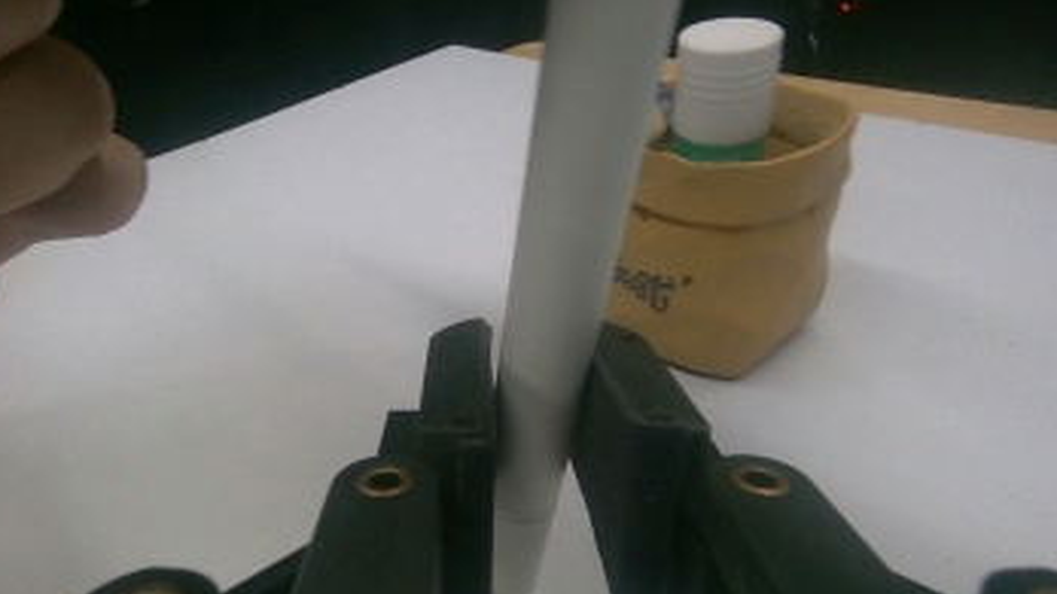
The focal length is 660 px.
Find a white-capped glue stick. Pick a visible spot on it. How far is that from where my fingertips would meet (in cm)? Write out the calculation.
Where the fingertips would meet: at (512, 370), depth ≈ 11.2 cm
White-capped glue stick: at (726, 80), depth ≈ 16.8 cm
Ahead = object depth − fingertip depth = 16.8 − 11.2 = 5.6 cm
Right of the fingertips ≈ 5.9 cm
Down from the fingertips ≈ -7.1 cm
Distance = √(ahead² + right² + down²) = √(5.6² + 5.9² + (-7.1)²) = 10.8 cm
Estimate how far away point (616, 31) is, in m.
0.063
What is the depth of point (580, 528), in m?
0.183
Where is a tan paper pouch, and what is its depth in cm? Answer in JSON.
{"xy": [741, 257], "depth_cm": 19.1}
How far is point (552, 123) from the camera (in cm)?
7.0
